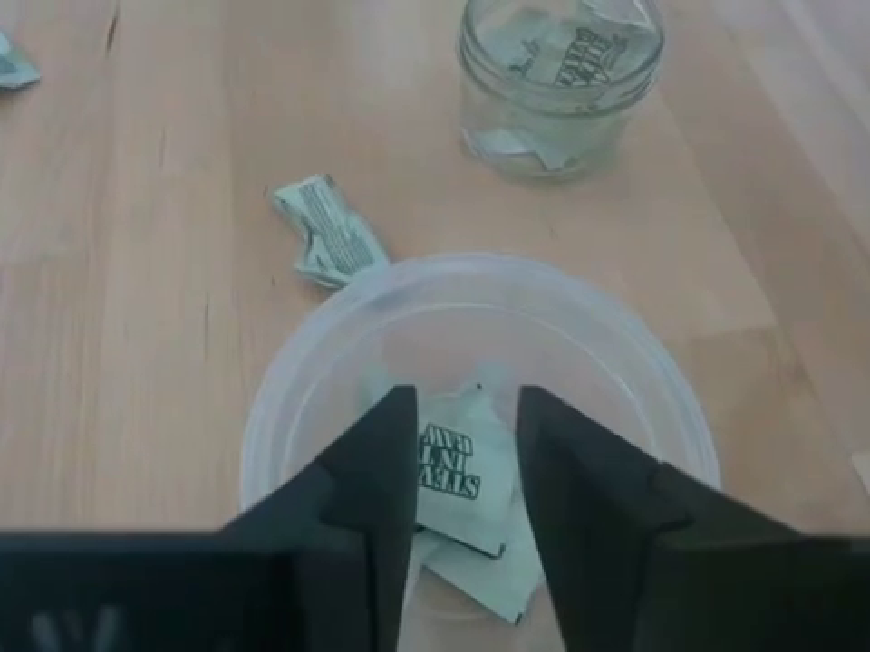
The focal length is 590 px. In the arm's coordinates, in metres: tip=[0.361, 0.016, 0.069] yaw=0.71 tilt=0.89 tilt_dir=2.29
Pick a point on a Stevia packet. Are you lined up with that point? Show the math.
Stevia packet: pixel (454, 466)
Going straight down, the gripper lands at: (457, 512)
Offset right in the picture ≈ -0.001 m
Offset up in the picture ≈ 0.011 m
Picture right, in the arm's axes = (cos(yaw), sin(yaw)) = (cos(0.71), sin(0.71)) = (0.758, 0.652)
Picture up, in the arm's axes = (-sin(yaw), cos(yaw)) = (-0.652, 0.758)
Move = offset right · picture right + offset up · picture up = -0.001 · (0.758, 0.652) + 0.011 · (-0.652, 0.758) = (-0.008, 0.008) m
Target = tip + move = (0.361, 0.016) + (-0.008, 0.008) = (0.353, 0.024) m
Length of the move = √((-0.008)² + 0.008²) = 0.011 m
Lined up (within 0.02 m)? 0.011 < 0.02, so yes
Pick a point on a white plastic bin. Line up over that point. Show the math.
White plastic bin: pixel (272, 392)
Going straight down, the gripper lands at: (457, 512)
Offset right in the picture ≈ -0.048 m
Offset up in the picture ≈ 0.020 m
Picture right, in the arm's axes = (cos(yaw), sin(yaw)) = (cos(0.71), sin(0.71)) = (0.758, 0.652)
Picture up, in the arm's axes = (-sin(yaw), cos(yaw)) = (-0.652, 0.758)
Move = offset right · picture right + offset up · picture up = -0.048 · (0.758, 0.652) + 0.020 · (-0.652, 0.758) = (-0.049, -0.016) m
Target = tip + move = (0.361, 0.016) + (-0.049, -0.016) = (0.312, 0.000) m
Length of the move = √((-0.049)² + (-0.016)²) = 0.052 m
Already lined up (within 0.02 m)? 0.052 ≥ 0.02, so no
